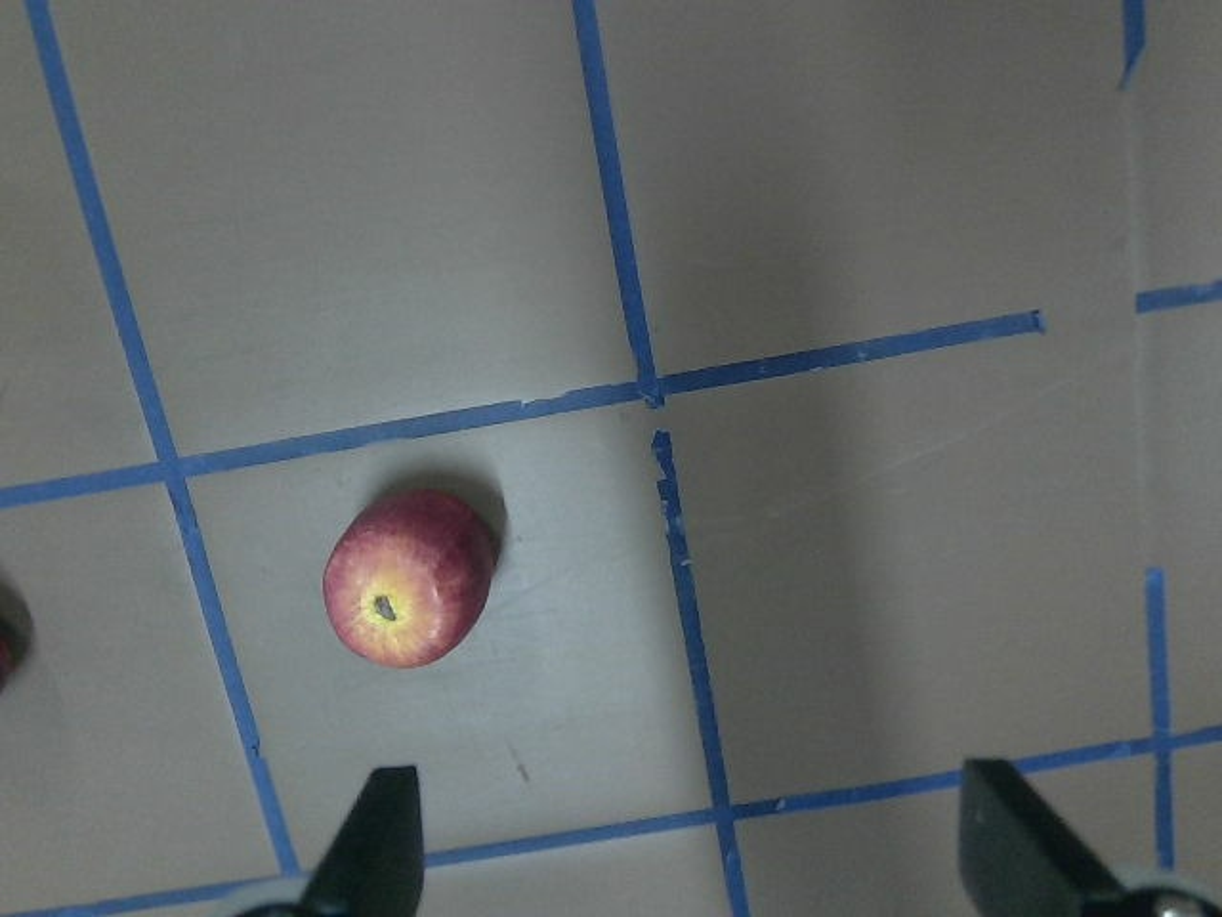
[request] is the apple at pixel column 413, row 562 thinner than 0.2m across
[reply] yes
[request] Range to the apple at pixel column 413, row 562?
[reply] 0.384m
